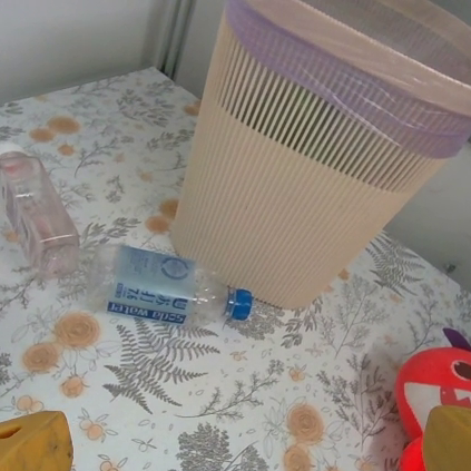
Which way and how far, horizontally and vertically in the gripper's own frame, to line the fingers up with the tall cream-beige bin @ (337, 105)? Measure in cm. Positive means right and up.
6.8, 4.2

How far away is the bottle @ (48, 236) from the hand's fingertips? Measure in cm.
34.9

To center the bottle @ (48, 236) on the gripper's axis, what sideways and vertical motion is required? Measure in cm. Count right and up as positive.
-17.5, -7.1

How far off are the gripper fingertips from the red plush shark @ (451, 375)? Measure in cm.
39.1

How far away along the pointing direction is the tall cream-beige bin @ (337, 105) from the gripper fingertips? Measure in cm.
27.3

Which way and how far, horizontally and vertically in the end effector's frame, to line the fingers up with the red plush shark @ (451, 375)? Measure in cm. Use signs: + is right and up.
20.1, -20.2

